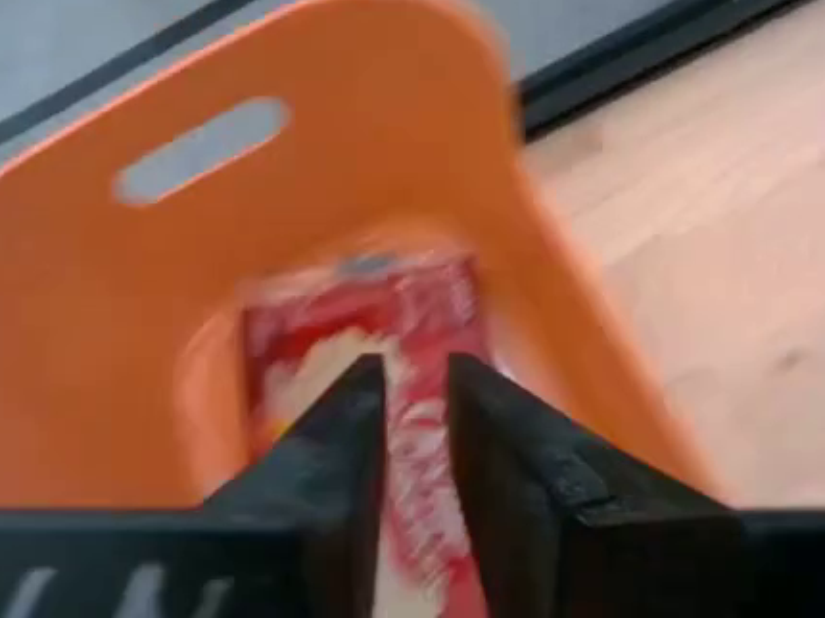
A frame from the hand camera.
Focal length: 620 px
I'm aiming for the orange basket seen at (70,352): left or right from here? Answer in JSON. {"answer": "left"}
Check whether the end effector's approach axis comes within 2.5cm of the face-up red butter popcorn packet seen at (388,308). Answer in JSON. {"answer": false}
How far in front of the tool tip does the face-up red butter popcorn packet seen at (388,308) sit along the tool axis, ignoring sideways offset? Measure in cm. Answer in JSON. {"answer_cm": 12.7}
With 19cm more along my pointing direction, would I still be short of the orange basket seen at (70,352)? Answer in JSON. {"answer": false}
